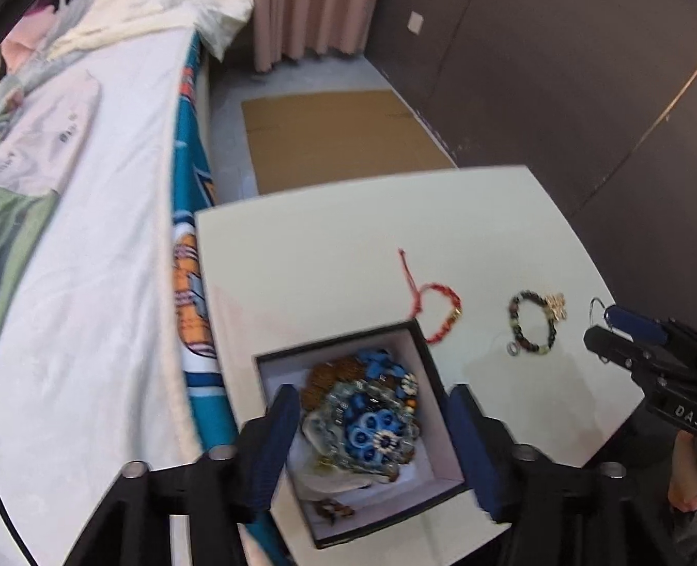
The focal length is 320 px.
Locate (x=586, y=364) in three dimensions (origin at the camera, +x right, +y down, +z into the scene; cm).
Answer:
(25.2, 8.3, 26.2)

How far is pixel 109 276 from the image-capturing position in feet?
0.77

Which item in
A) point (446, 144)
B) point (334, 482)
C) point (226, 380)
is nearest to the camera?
point (334, 482)

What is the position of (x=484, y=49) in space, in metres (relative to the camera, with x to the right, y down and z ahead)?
(0.409, -0.757, 0.743)

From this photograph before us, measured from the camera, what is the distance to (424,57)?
1.03 meters

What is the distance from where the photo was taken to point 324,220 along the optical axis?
29.8cm

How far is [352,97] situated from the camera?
3.962 ft

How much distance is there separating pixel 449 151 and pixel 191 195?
102.0cm

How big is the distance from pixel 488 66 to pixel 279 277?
975 mm

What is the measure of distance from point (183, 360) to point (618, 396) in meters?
0.44

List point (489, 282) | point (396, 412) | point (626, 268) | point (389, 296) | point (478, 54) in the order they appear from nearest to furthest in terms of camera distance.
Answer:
1. point (396, 412)
2. point (389, 296)
3. point (489, 282)
4. point (626, 268)
5. point (478, 54)

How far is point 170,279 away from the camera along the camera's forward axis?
9.76 inches

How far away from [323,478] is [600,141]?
0.83 m

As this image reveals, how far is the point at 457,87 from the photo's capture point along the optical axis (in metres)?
0.93

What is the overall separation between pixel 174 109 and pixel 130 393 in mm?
403

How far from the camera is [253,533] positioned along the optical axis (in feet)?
0.54

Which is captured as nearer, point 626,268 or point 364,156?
point 626,268

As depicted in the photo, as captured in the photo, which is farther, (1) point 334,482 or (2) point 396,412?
(2) point 396,412

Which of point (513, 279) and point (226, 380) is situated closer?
point (226, 380)

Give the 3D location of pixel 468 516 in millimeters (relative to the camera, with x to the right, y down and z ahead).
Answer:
(90, 179, 184)

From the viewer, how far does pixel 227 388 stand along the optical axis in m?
0.21

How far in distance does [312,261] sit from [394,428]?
0.15m

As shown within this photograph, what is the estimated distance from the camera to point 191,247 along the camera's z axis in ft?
0.90
